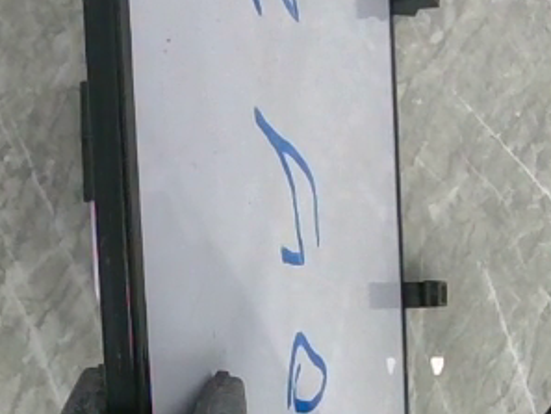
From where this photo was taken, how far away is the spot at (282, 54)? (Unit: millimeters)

Estimated at 205 mm.

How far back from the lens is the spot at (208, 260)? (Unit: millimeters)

Roughly 143 mm.

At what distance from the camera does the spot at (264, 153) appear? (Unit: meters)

Roughly 0.181 m from the viewpoint.

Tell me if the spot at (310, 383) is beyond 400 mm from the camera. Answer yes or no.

No.

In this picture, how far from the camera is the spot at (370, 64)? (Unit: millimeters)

Somewhere near 339 mm.

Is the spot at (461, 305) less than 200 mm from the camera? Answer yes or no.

No.

